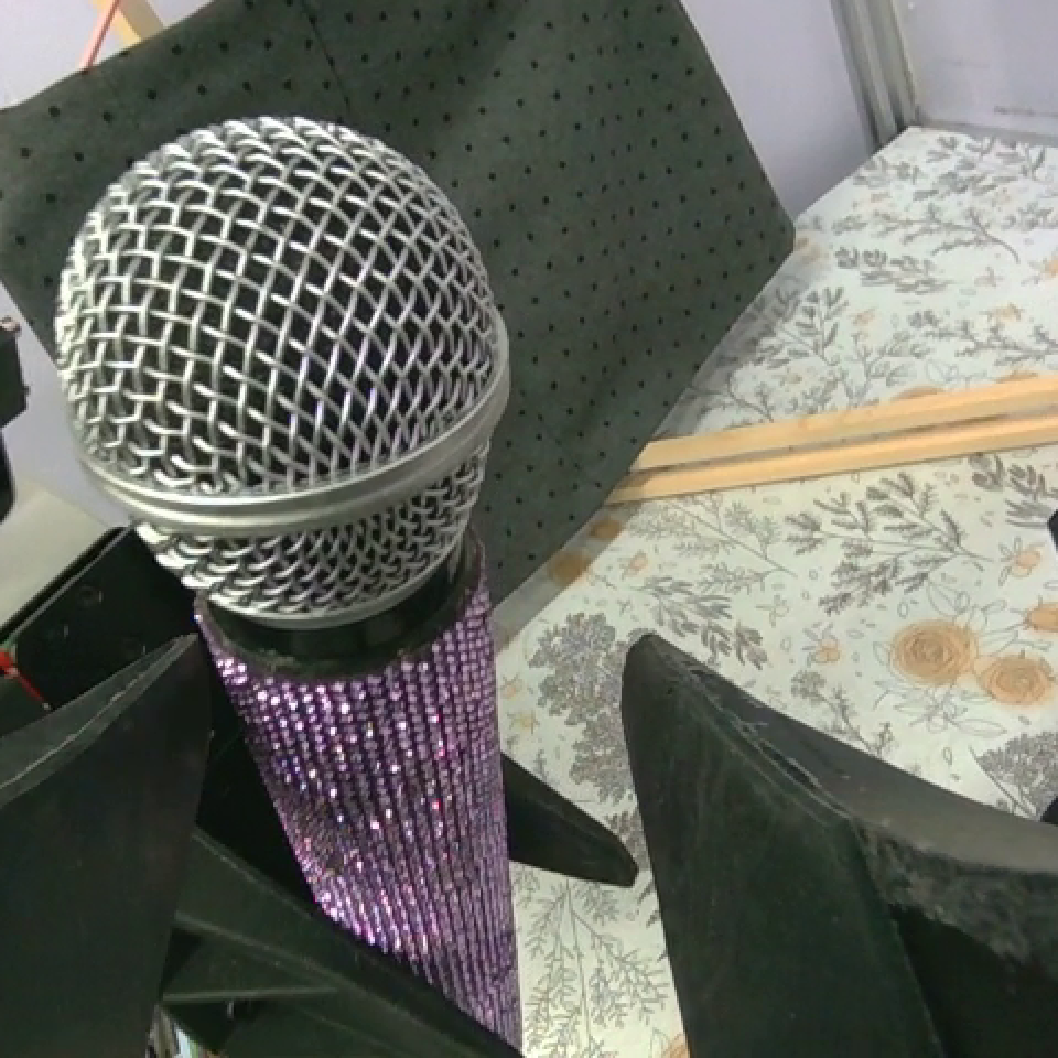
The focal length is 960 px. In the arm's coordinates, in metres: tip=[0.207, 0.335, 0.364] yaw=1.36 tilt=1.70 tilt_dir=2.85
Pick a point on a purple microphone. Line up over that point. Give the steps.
Purple microphone: at (276, 329)
Where the gripper would land: (598, 860)
Error right in the image ≈ 0.025 m (measured parallel to the ground, though from here the point appears left of the landing spot)
Error up in the image ≈ -0.021 m (measured parallel to the ground, though from here the point appears above the landing spot)
Image right, in the arm's axes = (cos(yaw), sin(yaw)) = (cos(1.36), sin(1.36)) = (0.209, 0.978)
Image up, in the arm's axes = (-sin(yaw), cos(yaw)) = (-0.978, 0.209)
Move = error right × image right + error up × image up = 0.025 × (0.209, 0.978) + (-0.021) × (-0.978, 0.209) = (0.026, 0.020) m
New position = tip + move = (0.207, 0.335) + (0.026, 0.020) = (0.233, 0.355) m
Length of the move = √(0.026² + 0.020²) = 0.033 m
Lined up before the move (within 0.02 m)? 0.033 ≥ 0.02, so no
